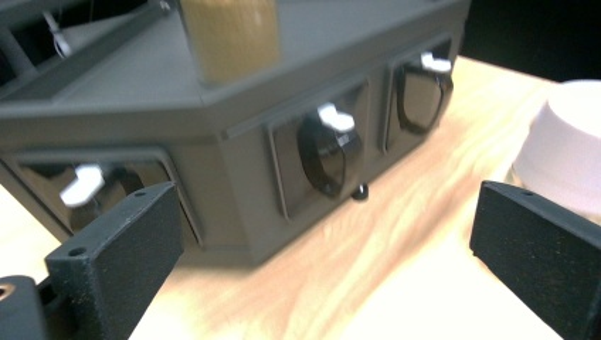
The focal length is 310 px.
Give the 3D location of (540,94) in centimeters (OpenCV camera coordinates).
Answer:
(29.3, -9.3, 37.2)

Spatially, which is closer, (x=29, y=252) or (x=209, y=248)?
(x=209, y=248)

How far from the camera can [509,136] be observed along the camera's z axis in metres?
0.31

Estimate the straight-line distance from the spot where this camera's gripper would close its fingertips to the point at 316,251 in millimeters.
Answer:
114

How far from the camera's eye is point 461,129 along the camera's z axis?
322 millimetres

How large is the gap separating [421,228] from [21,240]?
304 millimetres

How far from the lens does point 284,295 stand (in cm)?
19.4

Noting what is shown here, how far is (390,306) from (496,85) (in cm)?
34.3

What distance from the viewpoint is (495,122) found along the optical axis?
329 millimetres

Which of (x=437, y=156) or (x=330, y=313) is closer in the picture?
(x=330, y=313)

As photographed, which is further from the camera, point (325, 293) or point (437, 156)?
point (437, 156)

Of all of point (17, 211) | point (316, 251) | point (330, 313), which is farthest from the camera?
point (17, 211)

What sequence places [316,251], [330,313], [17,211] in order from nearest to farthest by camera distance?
[330,313]
[316,251]
[17,211]

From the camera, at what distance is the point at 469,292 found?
0.19 m

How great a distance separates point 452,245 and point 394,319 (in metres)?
0.07

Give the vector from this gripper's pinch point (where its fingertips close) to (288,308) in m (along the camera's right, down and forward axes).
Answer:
(-0.017, 0.077, 0.074)

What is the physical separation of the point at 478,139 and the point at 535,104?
0.12 meters

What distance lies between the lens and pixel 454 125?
1.071 ft

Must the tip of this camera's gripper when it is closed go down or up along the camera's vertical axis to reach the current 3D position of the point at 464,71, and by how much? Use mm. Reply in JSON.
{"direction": "up", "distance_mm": 145}

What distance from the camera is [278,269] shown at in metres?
0.21

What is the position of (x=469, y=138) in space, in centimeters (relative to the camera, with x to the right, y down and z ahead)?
(17.1, -3.3, 31.0)

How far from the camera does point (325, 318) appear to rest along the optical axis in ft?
0.60

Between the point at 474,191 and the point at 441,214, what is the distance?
42 mm

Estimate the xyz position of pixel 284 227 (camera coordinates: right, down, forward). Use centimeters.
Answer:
(-1.1, 3.6, 19.6)

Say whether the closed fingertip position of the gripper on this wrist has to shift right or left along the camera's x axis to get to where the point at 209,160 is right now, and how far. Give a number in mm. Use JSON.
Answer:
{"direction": "left", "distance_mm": 52}

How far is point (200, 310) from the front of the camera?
0.19m
